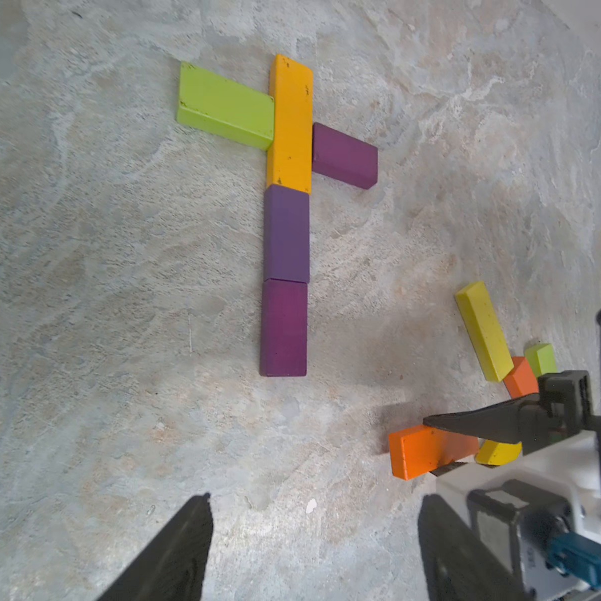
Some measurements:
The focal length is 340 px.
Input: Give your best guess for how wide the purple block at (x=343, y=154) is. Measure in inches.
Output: 1.3 in
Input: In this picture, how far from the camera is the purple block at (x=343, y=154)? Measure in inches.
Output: 9.9 in
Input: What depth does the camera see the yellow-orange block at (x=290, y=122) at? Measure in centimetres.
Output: 23.2 cm
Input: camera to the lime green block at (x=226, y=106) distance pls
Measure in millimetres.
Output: 210 mm
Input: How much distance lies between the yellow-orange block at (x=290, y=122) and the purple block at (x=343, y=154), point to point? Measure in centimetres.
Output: 4.5 cm
